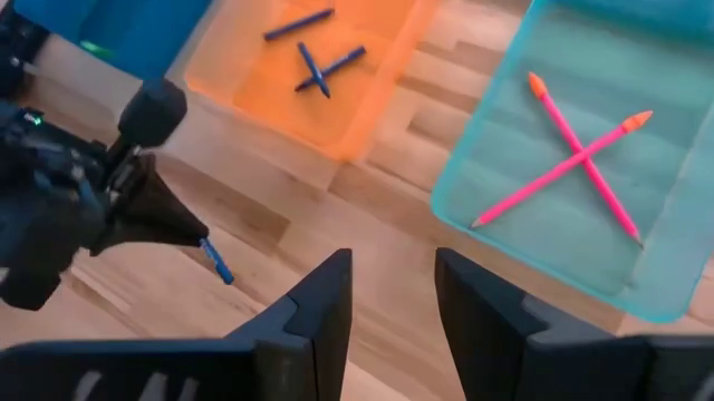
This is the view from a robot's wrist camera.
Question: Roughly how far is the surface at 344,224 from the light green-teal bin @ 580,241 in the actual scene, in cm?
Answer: 21.9 cm.

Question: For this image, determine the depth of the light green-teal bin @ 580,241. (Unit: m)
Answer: 0.322 m.

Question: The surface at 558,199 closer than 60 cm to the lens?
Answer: Yes.

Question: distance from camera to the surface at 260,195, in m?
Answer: 0.392 m.

